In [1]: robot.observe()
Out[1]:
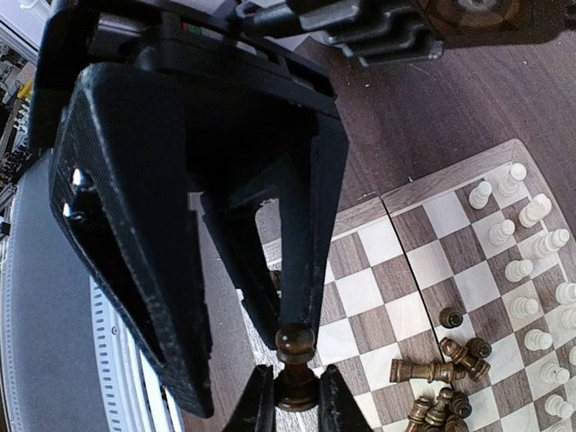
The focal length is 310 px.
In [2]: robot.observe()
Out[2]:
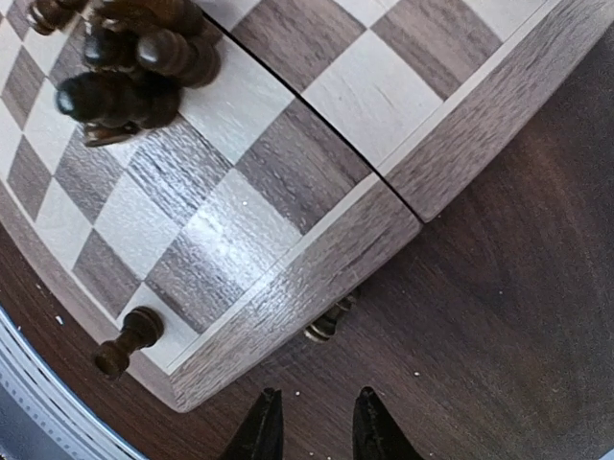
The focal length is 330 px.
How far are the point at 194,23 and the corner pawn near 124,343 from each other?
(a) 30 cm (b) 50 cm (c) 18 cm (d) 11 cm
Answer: d
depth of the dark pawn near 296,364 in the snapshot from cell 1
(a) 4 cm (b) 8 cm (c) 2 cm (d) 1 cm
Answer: b
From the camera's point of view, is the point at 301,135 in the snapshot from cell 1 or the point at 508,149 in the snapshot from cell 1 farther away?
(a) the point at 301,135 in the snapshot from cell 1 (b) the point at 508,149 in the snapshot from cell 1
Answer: b
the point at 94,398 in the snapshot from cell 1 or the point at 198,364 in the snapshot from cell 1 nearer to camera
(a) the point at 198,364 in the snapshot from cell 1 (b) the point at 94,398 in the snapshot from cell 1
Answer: a
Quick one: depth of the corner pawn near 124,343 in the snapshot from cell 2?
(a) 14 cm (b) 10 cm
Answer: b
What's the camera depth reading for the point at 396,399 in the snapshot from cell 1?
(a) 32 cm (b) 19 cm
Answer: b
